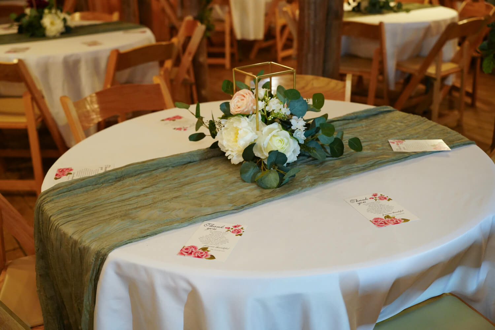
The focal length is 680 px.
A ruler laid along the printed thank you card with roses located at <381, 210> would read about 0.21 m.
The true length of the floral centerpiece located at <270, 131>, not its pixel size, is 0.57 m.
